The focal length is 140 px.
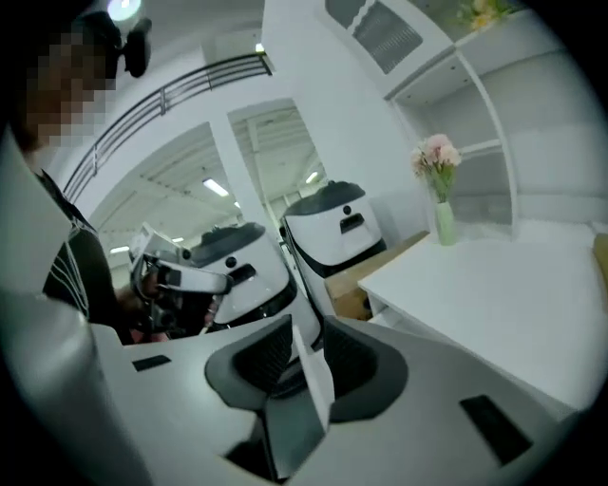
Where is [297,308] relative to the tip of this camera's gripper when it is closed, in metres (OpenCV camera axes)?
(-0.036, 0.334, 0.694)

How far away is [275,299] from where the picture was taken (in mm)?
712

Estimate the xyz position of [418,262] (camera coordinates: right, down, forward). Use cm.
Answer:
(32.2, 5.4, 34.3)

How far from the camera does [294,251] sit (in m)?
0.99

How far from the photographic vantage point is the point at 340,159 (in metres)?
1.20

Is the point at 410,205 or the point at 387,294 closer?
the point at 387,294

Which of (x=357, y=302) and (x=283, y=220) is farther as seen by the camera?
(x=283, y=220)

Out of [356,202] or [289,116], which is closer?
[356,202]

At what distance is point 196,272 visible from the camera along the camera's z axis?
151mm

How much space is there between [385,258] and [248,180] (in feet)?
4.44

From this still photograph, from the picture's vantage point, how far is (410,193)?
706 millimetres

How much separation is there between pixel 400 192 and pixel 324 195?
19.56 inches

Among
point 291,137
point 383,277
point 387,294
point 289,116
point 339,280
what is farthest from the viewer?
point 291,137

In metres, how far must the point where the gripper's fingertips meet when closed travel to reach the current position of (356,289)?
0.46

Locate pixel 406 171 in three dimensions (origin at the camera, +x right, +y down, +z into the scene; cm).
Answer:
(58.2, -41.7, 67.3)

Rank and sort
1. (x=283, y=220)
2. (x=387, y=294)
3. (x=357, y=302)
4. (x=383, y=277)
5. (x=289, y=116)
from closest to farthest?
(x=387, y=294)
(x=383, y=277)
(x=357, y=302)
(x=283, y=220)
(x=289, y=116)

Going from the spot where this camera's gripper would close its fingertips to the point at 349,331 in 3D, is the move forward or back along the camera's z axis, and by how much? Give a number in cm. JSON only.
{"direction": "back", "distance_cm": 3.1}

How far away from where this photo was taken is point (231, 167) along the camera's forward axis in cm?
124.3

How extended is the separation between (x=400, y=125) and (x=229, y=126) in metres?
1.64

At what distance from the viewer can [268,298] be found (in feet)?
2.27

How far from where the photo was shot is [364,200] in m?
0.82

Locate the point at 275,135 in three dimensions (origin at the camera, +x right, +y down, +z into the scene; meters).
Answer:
(-0.525, -1.962, 2.201)

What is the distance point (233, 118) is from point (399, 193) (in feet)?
6.34

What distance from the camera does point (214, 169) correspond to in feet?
7.76

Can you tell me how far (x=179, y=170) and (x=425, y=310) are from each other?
10.397 ft

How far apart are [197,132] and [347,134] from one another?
1.71 meters

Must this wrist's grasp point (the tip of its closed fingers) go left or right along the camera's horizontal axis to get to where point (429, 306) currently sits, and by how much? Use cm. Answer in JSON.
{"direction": "right", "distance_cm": 24.3}
